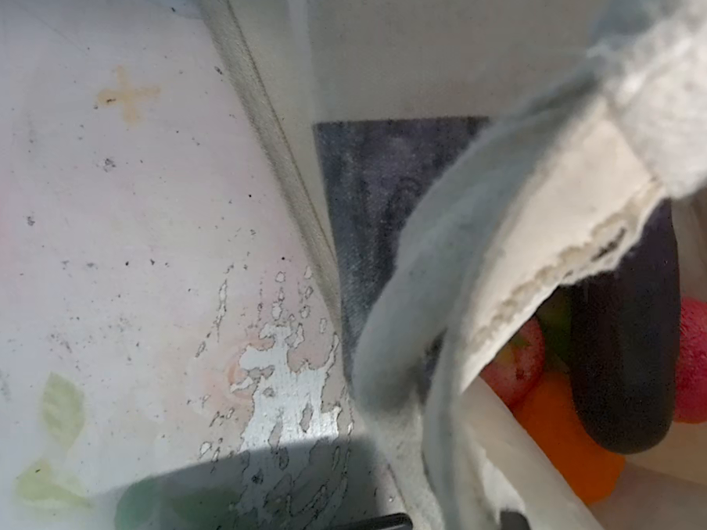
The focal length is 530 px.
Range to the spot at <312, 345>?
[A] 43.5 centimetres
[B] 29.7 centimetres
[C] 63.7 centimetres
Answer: B
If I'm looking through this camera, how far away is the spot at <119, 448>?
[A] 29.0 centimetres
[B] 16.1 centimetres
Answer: A
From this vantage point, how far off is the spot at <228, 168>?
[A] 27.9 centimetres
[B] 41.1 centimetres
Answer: A
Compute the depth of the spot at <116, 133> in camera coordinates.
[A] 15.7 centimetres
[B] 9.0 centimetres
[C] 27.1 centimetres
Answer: C
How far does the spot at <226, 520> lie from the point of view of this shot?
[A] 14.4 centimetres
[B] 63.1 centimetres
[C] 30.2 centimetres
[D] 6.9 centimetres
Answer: C
